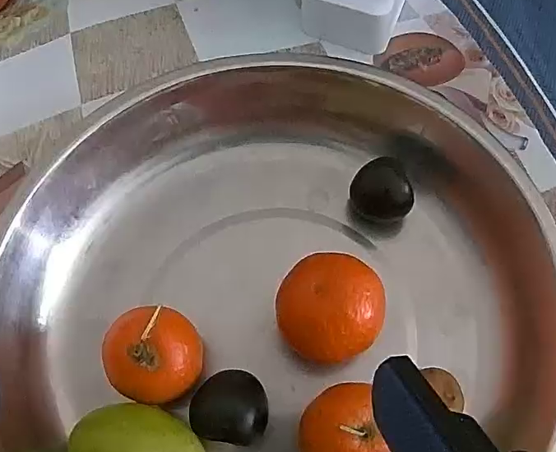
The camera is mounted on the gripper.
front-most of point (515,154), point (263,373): point (263,373)
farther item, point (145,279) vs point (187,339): point (145,279)
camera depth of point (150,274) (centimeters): 20.6
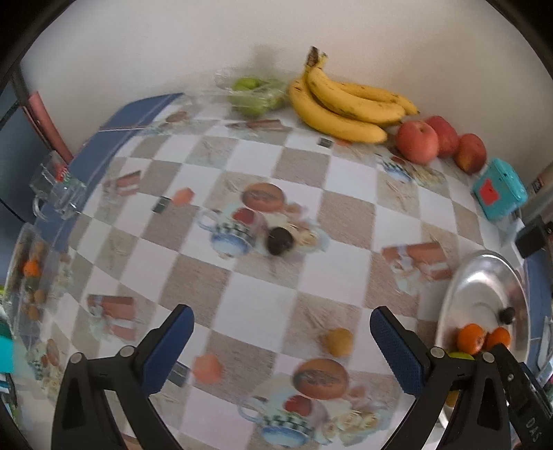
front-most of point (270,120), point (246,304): point (246,304)
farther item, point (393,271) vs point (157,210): point (157,210)
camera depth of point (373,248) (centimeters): 21.1
